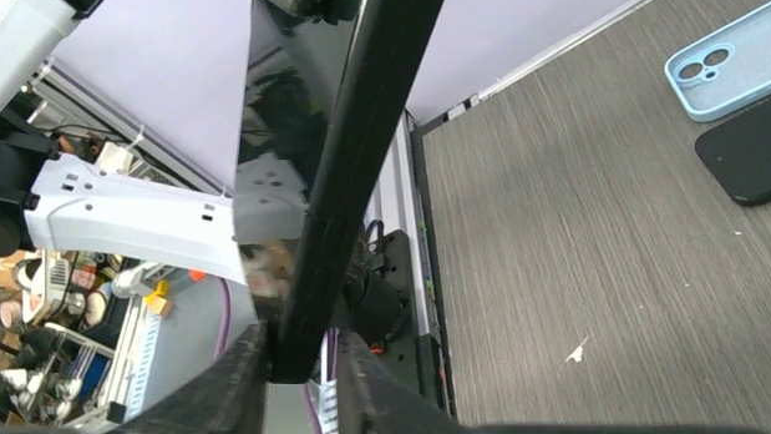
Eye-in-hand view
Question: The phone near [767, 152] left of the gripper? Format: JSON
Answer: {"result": false}

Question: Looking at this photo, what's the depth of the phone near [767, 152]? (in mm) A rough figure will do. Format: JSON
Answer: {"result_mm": 355}

